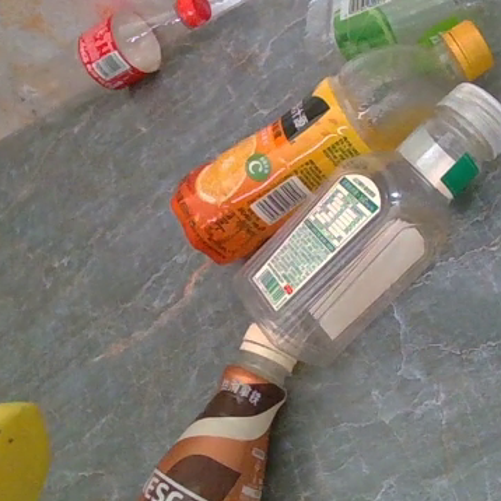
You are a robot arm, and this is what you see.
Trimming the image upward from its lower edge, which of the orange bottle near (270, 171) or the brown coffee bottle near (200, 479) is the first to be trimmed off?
The brown coffee bottle

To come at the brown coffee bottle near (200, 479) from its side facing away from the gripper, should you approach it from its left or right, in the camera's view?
Left

